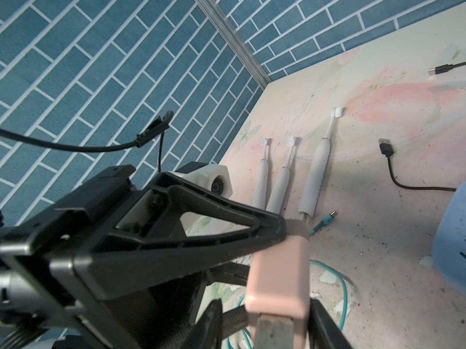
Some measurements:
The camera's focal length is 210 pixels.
Aligning the TCP with the white electric toothbrush at (280, 186) requires a shift to the right.
Along the gripper's pointing direction, the white electric toothbrush at (280, 186) lies ahead of the fingertips by twenty-eight centimetres.
